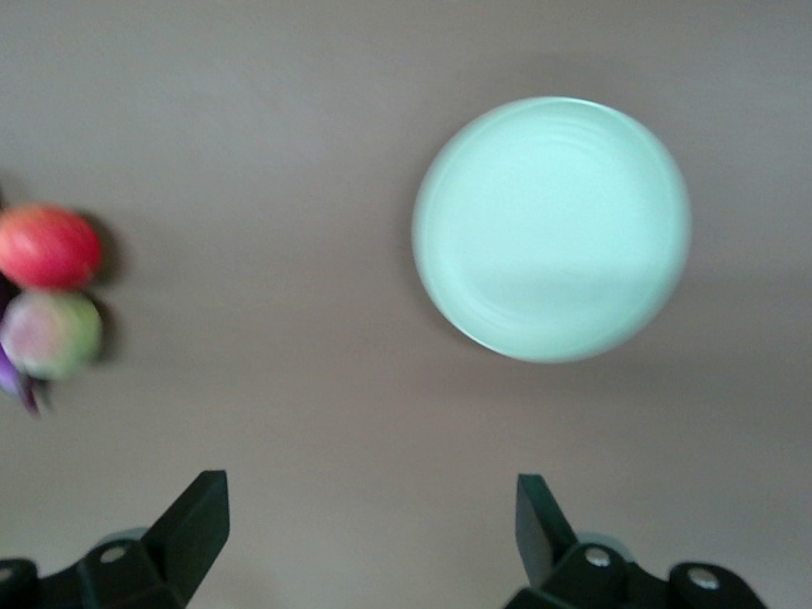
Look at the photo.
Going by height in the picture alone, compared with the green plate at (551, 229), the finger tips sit lower.
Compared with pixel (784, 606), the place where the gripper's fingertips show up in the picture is higher.
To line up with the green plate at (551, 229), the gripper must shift right.
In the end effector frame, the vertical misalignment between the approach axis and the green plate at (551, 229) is 9.6cm up.
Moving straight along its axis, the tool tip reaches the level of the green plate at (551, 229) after 27.8cm.
